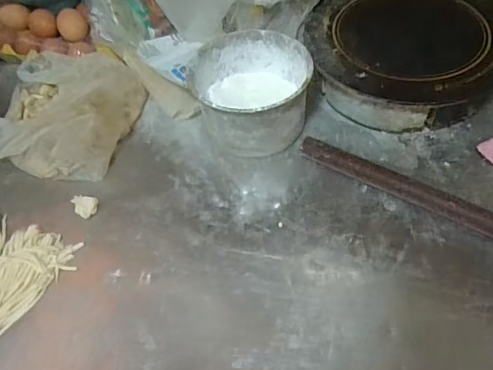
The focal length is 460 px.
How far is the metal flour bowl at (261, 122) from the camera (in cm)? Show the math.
Endpoints: (250, 29), (250, 157)
Real size ≈ 17.0 cm
Size in the image = 157 − 29 = 128 px
Distance from the camera = focal length × real size / size in the image = 460 × 17.0 / 128 = 61.1 cm
